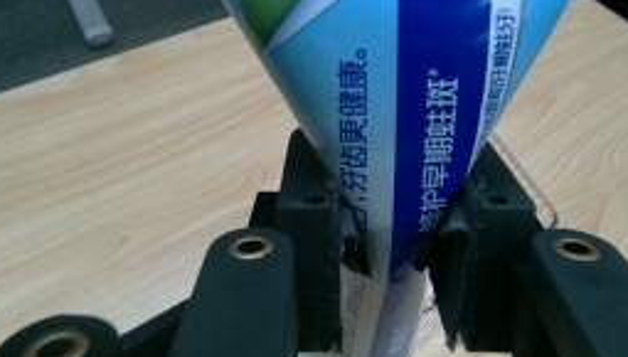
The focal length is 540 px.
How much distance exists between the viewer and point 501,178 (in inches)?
3.27

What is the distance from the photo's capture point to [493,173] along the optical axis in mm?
84

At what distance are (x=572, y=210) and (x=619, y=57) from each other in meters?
0.20

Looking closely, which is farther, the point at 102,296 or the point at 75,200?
the point at 75,200

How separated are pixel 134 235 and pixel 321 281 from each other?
0.31m

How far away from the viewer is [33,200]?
372mm

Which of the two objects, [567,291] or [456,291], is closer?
[567,291]

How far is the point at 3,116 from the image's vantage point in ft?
1.35

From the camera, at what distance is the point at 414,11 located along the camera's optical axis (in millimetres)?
65

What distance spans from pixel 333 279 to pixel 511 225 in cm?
2.7

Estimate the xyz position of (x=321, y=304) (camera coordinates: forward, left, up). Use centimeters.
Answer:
(8.1, -0.1, -1.8)

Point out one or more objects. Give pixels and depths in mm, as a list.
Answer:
- toothpaste tube (412, 60): 68 mm

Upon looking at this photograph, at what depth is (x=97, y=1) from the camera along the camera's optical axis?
148.2 centimetres

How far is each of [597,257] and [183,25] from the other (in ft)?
4.93

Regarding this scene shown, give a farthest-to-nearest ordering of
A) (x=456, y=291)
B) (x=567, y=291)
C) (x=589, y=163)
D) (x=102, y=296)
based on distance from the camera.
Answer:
1. (x=589, y=163)
2. (x=102, y=296)
3. (x=456, y=291)
4. (x=567, y=291)

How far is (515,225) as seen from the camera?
2.97 inches

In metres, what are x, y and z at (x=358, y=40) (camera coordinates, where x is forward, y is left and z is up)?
(0.067, -0.006, 0.018)

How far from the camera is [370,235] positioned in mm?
89
